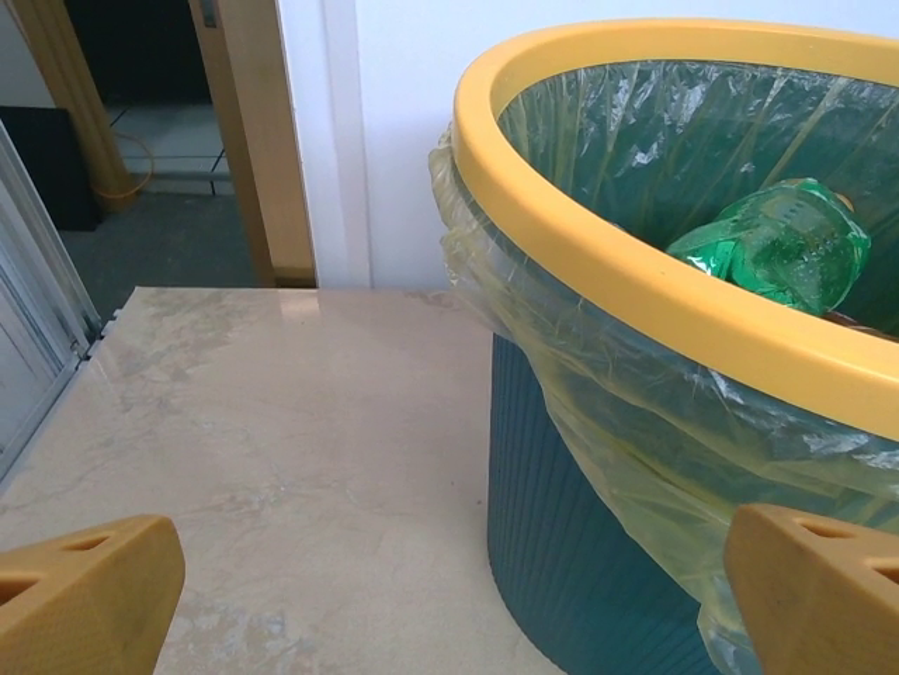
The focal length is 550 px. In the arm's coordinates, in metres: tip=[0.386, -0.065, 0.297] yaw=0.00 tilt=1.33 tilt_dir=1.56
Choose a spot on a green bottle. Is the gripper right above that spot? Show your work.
Green bottle: pixel (787, 246)
Spot straight below the gripper: below the picture
Gap right in the picture ≈ 0.128 m
Gap up in the picture ≈ 0.128 m
Picture right, in the arm's axes = (cos(yaw), sin(yaw)) = (cos(0.00), sin(0.00)) = (1.000, 0.000)
Picture up, in the arm's axes = (-sin(yaw), cos(yaw)) = (0.000, 1.000)
Move = gap right × picture right + gap up × picture up = 0.128 × (1.000, 0.000) + 0.128 × (0.000, 1.000) = (0.128, 0.128) m
Goal = tip + move = (0.386, -0.065) + (0.128, 0.128) = (0.514, 0.063) m
Length of the move = √(0.128² + 0.128²) = 0.181 m
Lined up (within 0.02 m)? 0.181 ≥ 0.02, so no
